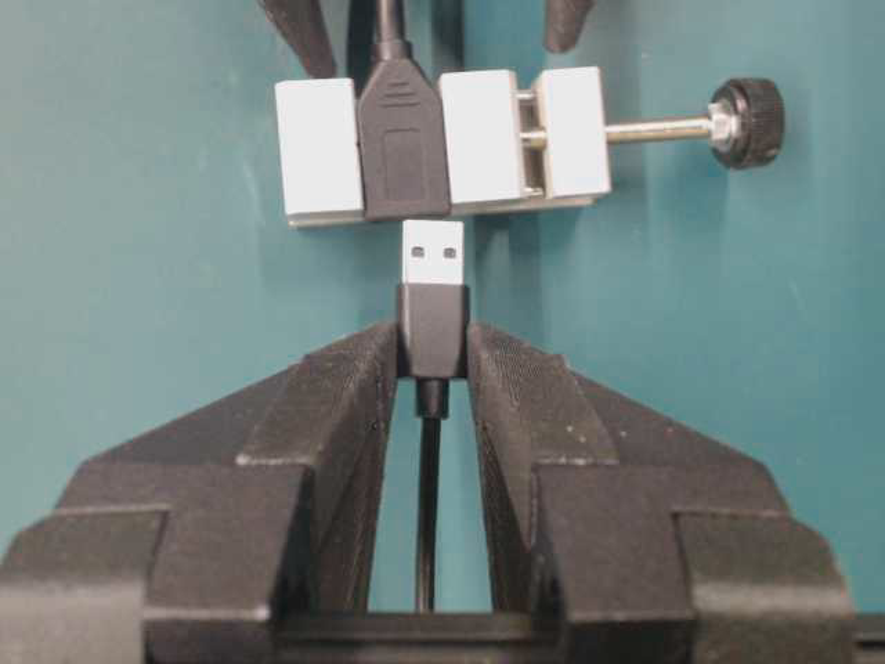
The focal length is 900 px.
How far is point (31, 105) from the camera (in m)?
0.188
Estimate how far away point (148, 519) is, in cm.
7.6
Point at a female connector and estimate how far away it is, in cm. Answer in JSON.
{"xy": [407, 151], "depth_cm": 17.9}
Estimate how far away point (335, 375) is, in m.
0.119
